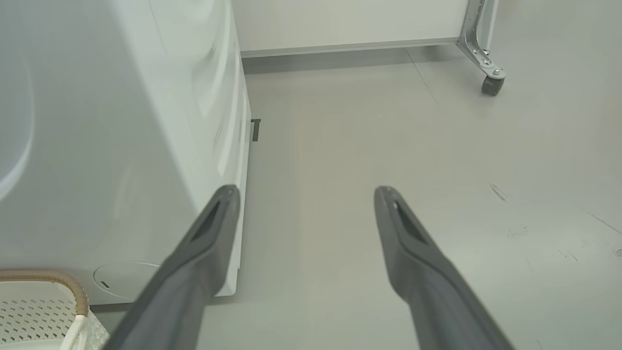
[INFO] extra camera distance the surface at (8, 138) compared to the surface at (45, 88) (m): 0.041
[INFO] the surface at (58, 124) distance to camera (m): 0.242
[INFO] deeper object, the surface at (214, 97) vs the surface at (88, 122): surface at (214, 97)
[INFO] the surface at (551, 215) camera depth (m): 0.586
